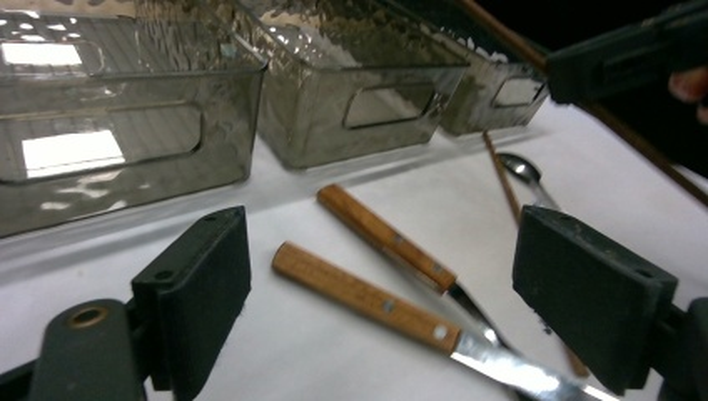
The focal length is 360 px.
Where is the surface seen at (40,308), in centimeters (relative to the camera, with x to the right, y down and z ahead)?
(-12.5, 4.3, 14.4)

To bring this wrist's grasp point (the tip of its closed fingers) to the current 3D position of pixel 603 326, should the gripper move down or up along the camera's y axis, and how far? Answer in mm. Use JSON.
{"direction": "down", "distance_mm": 17}

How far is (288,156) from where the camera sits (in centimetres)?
24.4

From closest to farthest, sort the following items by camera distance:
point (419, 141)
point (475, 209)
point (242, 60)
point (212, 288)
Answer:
point (212, 288)
point (242, 60)
point (475, 209)
point (419, 141)

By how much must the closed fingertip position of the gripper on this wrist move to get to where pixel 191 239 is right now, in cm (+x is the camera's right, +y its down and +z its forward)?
(-4.5, 0.1, -3.5)

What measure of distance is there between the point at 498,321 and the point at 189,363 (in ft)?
0.59

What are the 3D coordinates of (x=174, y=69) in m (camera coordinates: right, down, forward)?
(-0.147, -0.108, 0.296)

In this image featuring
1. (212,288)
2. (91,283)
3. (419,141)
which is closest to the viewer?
(212,288)

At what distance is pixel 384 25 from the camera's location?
0.36 m

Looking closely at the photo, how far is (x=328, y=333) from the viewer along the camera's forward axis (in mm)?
170

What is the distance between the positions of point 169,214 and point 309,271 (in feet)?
0.28

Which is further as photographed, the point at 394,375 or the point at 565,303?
the point at 394,375

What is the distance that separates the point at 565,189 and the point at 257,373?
12.44 inches

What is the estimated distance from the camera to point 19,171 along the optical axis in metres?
0.14

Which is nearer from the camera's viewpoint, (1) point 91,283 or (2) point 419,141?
(1) point 91,283

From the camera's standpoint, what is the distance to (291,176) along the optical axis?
246 mm

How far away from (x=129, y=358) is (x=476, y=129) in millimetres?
358

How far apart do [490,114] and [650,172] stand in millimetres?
237

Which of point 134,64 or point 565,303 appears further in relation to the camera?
point 134,64

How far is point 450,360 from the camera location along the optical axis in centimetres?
17.7

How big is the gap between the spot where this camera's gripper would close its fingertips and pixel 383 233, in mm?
95

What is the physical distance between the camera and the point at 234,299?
89 millimetres

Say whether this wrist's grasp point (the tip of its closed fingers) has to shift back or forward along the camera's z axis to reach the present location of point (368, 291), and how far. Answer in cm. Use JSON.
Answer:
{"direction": "forward", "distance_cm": 6.6}

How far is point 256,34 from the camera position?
0.767ft

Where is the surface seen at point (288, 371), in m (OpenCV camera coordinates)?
(-0.028, 0.072, 0.152)

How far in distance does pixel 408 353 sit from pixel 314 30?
0.40 meters

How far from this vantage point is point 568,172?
14.51 inches
